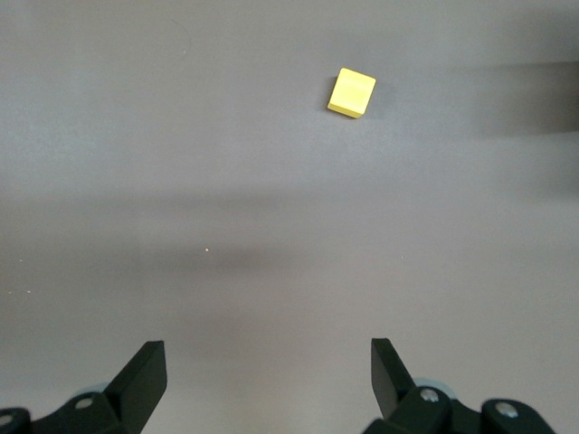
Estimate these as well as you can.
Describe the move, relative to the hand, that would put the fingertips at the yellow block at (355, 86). 0.100 meters right, 0.202 meters up, 0.336 meters forward.
